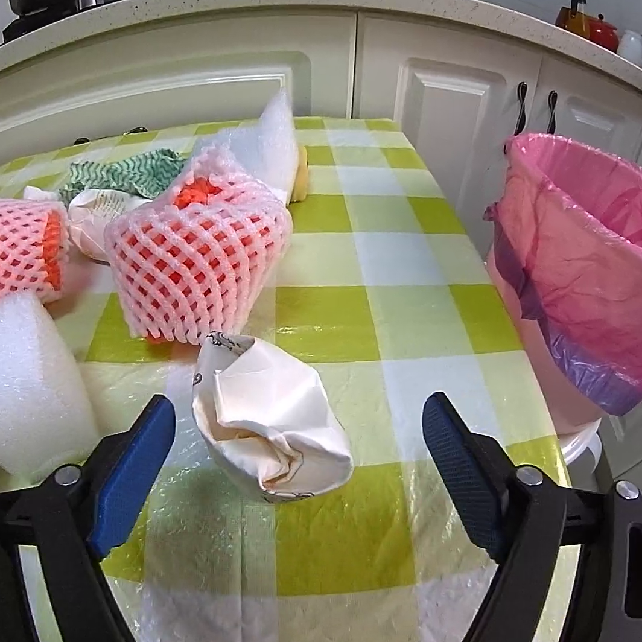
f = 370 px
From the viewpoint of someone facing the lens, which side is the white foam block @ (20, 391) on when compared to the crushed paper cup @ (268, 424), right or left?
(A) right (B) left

A

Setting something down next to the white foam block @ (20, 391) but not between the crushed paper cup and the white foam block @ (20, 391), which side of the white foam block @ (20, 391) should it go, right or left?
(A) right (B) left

B

